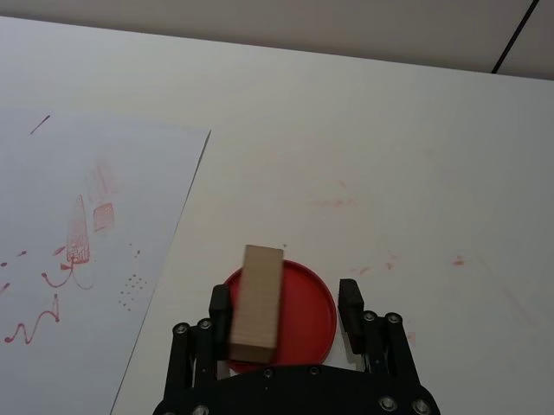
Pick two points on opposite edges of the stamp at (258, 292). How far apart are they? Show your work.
Physical size ≈ 5.7 cm
Opposite edges: (250, 362), (264, 246)
Apparent size = √((264 - 250)² + (362 - 246)²) = 117 px
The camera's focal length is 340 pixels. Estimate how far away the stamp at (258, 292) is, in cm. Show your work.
Distance = focal length × physical size / apparent size = 340 × 5.7 / 117 = 16.6 cm
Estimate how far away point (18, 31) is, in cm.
29.6
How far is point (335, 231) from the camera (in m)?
0.216
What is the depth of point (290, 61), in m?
0.295
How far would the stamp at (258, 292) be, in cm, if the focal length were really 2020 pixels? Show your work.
Distance = focal length × physical size / apparent size = 2020 × 5.7 / 117 = 98.4 cm
